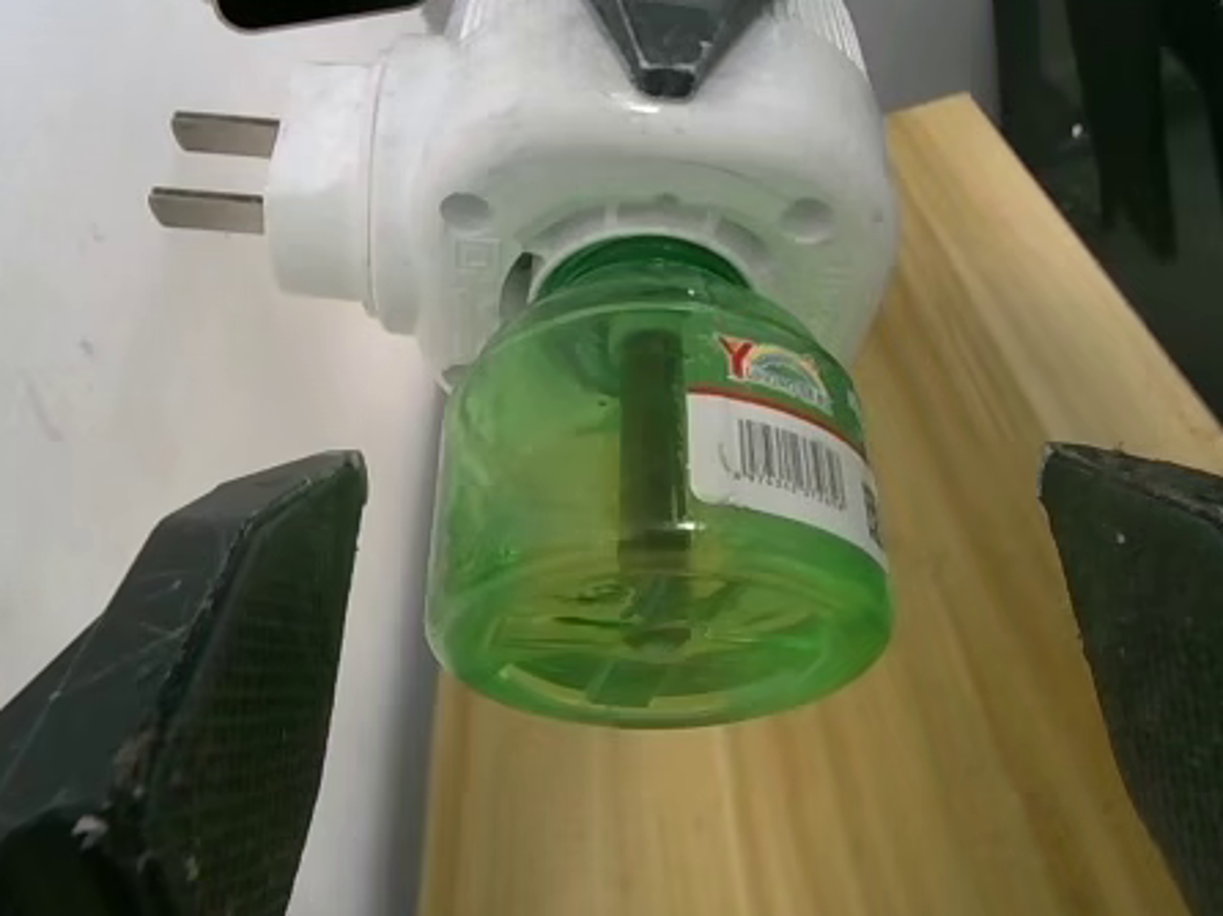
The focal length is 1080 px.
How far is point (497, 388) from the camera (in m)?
0.106
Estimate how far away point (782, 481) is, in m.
0.095
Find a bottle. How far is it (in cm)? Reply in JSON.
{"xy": [659, 541], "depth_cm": 9.1}
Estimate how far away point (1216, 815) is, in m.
0.075
